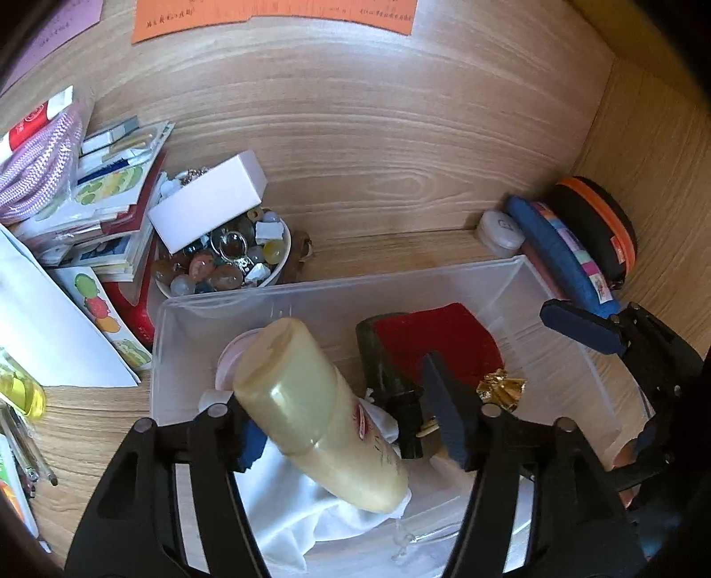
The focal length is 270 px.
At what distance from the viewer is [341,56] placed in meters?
0.15

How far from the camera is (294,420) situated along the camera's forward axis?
0.226 feet

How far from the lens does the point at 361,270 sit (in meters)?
0.26

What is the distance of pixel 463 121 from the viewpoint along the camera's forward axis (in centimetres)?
21.5

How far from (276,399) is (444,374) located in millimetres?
63

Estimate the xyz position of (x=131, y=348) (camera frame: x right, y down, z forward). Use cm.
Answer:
(-15.3, 4.1, 13.6)

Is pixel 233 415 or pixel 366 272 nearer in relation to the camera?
pixel 233 415

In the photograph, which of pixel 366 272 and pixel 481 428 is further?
pixel 366 272

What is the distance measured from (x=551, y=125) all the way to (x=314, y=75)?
0.29m

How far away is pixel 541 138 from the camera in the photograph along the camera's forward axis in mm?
244

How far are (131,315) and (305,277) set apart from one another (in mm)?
153

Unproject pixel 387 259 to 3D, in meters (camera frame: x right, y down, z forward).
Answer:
(0.032, -0.030, 0.278)

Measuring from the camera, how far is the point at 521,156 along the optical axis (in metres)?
0.26

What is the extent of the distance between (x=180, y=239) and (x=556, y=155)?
0.43 m

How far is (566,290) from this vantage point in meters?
0.24

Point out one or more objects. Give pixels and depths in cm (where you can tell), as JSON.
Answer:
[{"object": "dark green bottle", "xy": [381, 369], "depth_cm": 14.9}, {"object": "pink rope bag", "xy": [35, 160]}, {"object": "clear plastic bin", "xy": [337, 293]}, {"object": "yellow sunscreen bottle", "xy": [310, 413], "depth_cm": 7.2}, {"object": "white box", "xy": [208, 200], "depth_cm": 13.7}]

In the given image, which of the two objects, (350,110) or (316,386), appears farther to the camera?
(350,110)

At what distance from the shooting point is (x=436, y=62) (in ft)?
0.53
